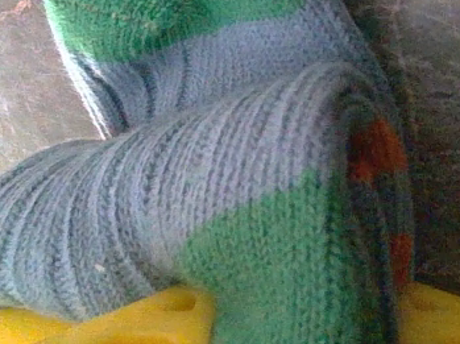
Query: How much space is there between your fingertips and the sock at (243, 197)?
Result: 3.6 centimeters
